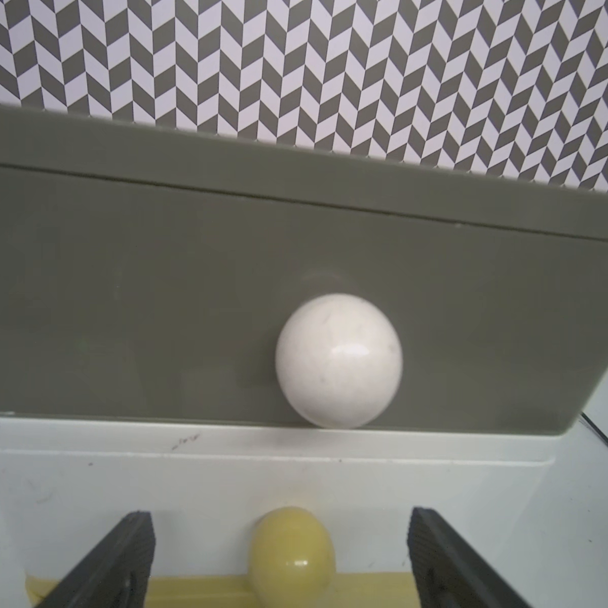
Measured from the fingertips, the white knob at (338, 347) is 52 millimeters away.
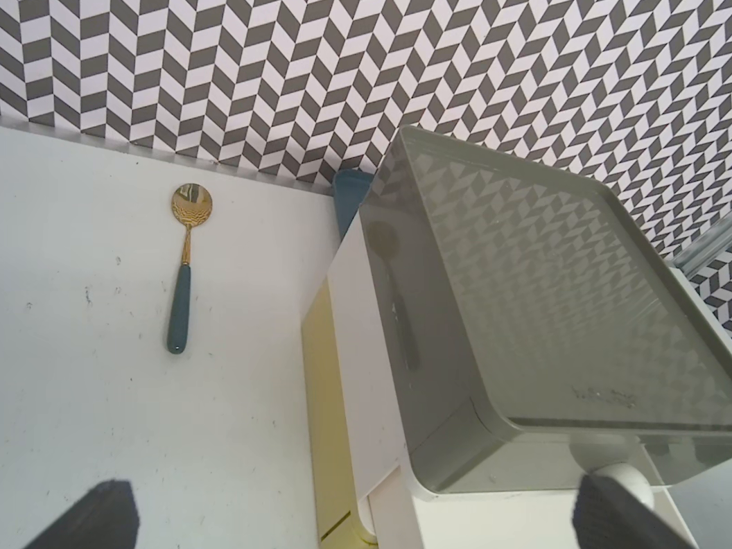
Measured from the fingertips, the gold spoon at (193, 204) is 422 millimeters away.
